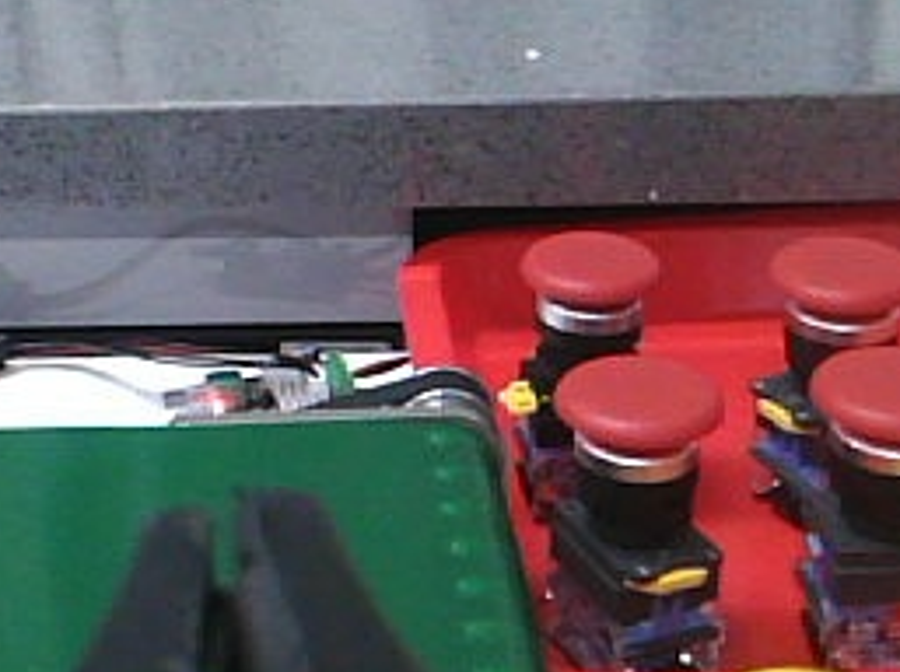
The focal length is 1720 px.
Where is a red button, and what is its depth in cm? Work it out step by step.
Location: (639, 407)
Endpoints: (555, 397), (718, 415)
Size in pixels = √((718 - 555)² + (415 - 397)²) = 164 px
Physical size ≈ 3.7 cm
Depth = focal length · physical size / size in pixels = 1720 · 3.7 / 164 = 38.8 cm
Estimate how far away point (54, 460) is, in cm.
40.6
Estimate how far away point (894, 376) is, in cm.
40.5
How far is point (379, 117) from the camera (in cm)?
56.8
